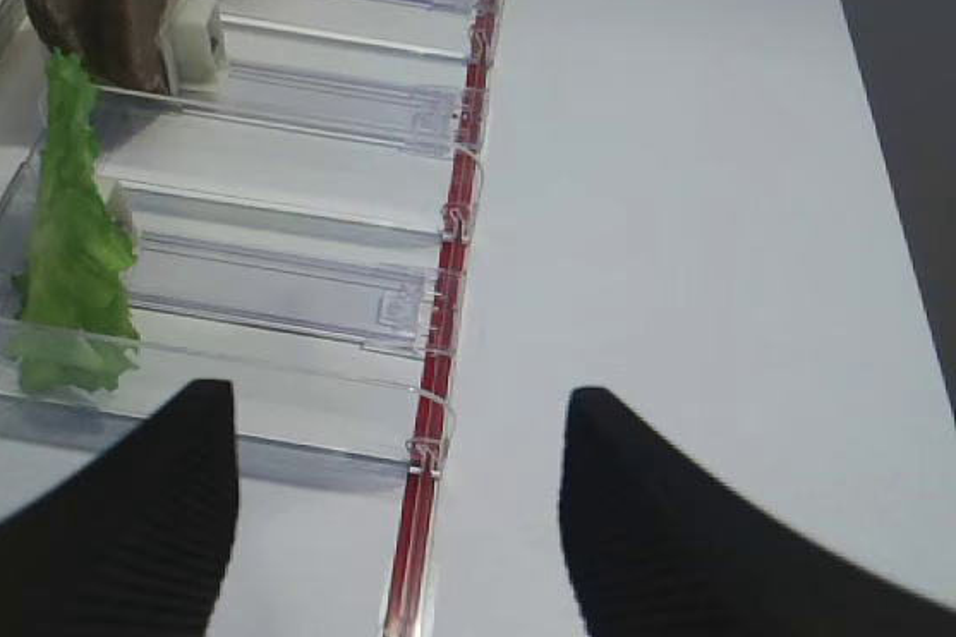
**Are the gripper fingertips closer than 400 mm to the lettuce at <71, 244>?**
yep

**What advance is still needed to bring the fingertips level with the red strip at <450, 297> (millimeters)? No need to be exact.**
208 mm

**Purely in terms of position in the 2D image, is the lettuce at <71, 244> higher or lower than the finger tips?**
higher

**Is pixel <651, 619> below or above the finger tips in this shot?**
below

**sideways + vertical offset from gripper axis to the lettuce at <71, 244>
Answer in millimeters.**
left by 104 mm / down by 25 mm

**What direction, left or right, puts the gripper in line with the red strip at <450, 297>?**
right

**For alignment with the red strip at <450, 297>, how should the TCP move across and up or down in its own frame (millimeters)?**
right by 18 mm / down by 75 mm

